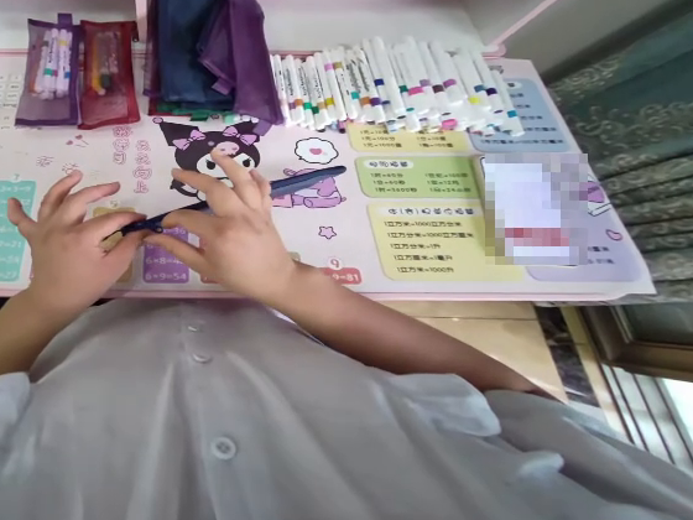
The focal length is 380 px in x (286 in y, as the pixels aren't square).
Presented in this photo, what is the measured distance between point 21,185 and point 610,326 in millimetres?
1680

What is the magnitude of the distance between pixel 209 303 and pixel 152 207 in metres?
0.151

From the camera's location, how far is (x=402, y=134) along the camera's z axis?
52.5 centimetres

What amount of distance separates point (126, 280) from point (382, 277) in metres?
0.265

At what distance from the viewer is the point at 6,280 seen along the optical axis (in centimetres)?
30.6

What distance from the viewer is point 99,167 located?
0.360 m

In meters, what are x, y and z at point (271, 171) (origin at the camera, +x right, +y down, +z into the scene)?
(-0.073, -0.130, 0.449)

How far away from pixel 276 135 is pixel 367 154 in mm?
112

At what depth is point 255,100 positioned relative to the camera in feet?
1.417

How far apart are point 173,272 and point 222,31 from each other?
374 mm

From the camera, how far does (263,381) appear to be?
0.834ft

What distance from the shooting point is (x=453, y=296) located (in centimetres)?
51.6

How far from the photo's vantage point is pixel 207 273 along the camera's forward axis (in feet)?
0.963

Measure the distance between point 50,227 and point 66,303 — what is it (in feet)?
0.253

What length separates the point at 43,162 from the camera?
33.0 cm

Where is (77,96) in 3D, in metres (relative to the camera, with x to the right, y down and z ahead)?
(-0.289, -0.245, 0.342)

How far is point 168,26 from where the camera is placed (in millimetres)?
357

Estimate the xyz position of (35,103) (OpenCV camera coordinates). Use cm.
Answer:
(-33.5, -23.1, 32.0)
